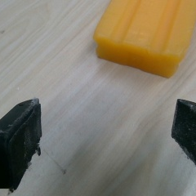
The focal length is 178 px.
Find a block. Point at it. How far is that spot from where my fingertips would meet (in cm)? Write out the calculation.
Where the fingertips would meet: at (106, 109), depth ≈ 11.4 cm
Block: at (149, 34), depth ≈ 13.1 cm
Ahead = object depth − fingertip depth = 13.1 − 11.4 = 1.7 cm
Right of the fingertips ≈ 3.4 cm
Down from the fingertips ≈ -5.4 cm
Distance = √(ahead² + right² + down²) = √(1.7² + 3.4² + (-5.4)²) = 6.6 cm
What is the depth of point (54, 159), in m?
0.14
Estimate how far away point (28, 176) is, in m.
0.13
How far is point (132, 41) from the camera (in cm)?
13.1
